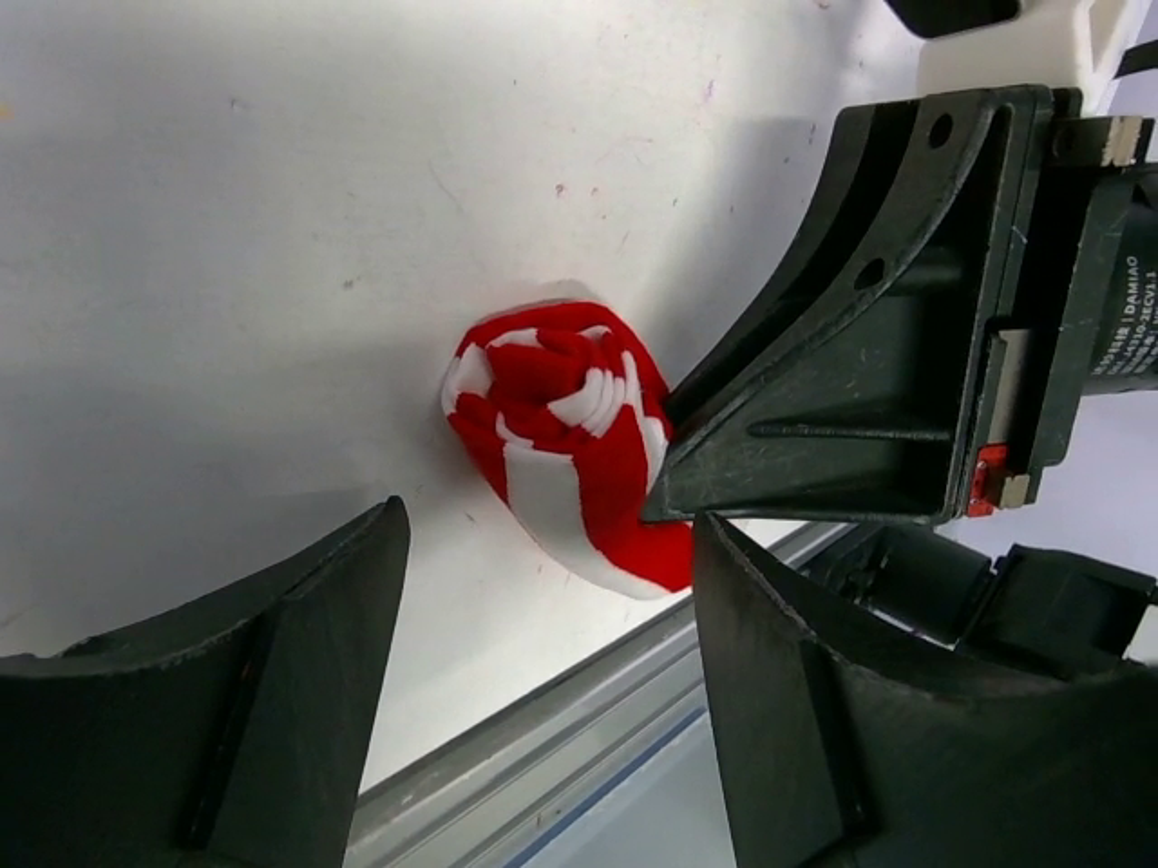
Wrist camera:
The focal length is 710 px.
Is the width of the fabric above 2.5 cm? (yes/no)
Yes.
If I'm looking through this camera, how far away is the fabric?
15.0 cm.
